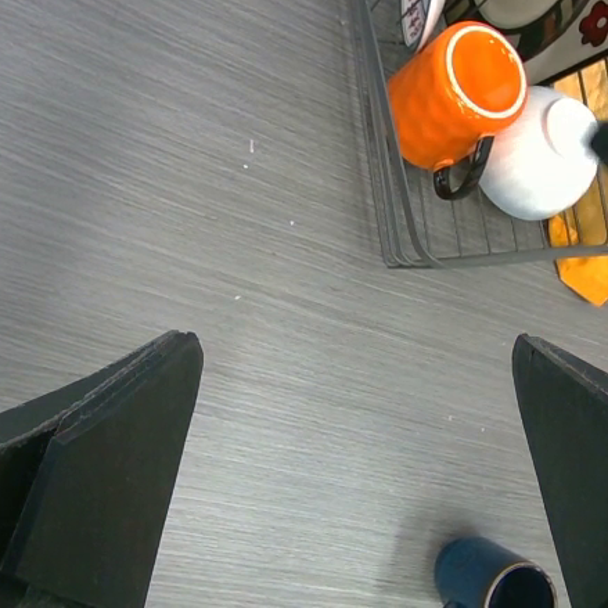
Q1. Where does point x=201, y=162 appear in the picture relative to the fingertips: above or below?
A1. Above

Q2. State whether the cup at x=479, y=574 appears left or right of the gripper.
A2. Right

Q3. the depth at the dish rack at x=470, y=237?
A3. 0.491 m

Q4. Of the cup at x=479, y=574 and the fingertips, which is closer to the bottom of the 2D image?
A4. The cup at x=479, y=574

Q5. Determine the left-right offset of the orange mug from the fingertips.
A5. Right 0.068 m

